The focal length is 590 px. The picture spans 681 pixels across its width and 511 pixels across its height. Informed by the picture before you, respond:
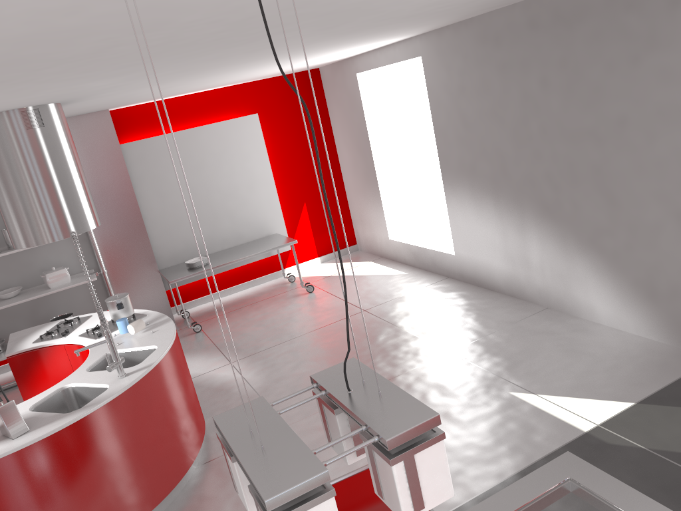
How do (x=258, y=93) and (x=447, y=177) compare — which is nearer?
(x=447, y=177)

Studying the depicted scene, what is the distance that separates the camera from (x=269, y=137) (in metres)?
7.79

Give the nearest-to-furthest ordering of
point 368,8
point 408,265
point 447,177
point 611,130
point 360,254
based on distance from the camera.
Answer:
point 368,8, point 611,130, point 447,177, point 408,265, point 360,254

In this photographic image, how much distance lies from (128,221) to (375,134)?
3143mm

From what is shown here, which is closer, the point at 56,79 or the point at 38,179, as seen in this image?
the point at 56,79

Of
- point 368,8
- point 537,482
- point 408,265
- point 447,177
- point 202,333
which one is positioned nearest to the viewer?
point 537,482

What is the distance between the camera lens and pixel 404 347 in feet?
17.0

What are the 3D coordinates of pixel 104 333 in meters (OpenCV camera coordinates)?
(-1.41, 0.46, 3.52)

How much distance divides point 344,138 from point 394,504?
723 centimetres

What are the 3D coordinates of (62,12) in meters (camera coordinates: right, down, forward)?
(-0.74, -0.65, 1.58)

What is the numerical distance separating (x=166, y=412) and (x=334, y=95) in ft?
17.0

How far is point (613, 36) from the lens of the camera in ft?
12.9

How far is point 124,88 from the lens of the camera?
173 inches

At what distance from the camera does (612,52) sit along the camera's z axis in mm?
3970

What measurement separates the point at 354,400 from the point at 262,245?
6.18 metres

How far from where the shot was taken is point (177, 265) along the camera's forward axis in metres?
7.09

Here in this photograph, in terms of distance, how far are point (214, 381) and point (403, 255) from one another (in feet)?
10.1

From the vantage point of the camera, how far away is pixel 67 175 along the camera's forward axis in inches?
170

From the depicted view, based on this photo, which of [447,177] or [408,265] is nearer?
[447,177]

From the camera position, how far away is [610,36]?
3.95 m

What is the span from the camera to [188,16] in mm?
2060

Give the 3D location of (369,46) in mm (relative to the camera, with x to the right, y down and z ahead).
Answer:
(286, -2068, 5832)

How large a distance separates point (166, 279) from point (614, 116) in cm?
476
